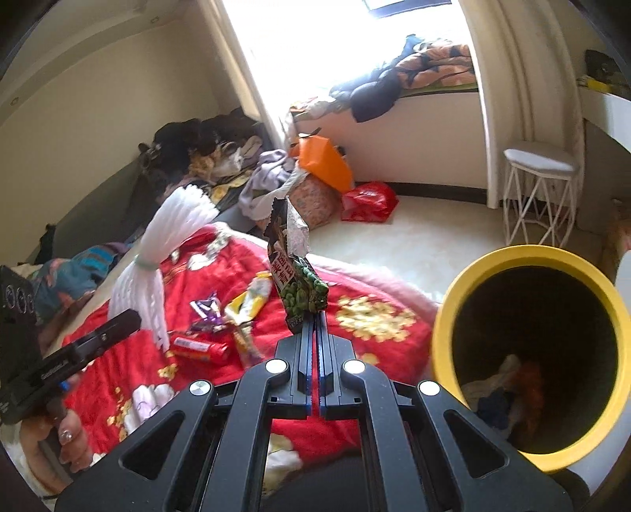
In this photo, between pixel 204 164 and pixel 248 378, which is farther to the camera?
pixel 204 164

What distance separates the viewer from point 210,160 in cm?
150.0

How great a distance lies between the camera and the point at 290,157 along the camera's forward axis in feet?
5.020

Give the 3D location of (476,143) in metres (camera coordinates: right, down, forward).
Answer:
(0.836, -0.598, 0.938)

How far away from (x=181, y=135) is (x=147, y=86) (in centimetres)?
116.6

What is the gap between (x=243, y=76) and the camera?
4.575ft

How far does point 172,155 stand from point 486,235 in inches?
79.11

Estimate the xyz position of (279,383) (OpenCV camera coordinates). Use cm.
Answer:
(-1.2, 4.2, 7.4)

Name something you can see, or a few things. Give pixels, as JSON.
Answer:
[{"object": "white wire-legged stool", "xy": [538, 189]}, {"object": "yellow-rimmed round waste bin", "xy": [529, 351]}]

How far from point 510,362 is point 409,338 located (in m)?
0.224

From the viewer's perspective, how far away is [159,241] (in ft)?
0.484

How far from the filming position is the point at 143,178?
1662 millimetres

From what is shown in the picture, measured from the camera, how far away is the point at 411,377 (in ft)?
0.723

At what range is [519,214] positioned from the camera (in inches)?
26.28

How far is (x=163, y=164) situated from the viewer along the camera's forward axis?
1401 mm

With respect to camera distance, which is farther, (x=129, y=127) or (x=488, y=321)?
(x=129, y=127)

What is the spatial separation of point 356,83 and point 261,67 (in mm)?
768

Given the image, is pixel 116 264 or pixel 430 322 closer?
pixel 430 322
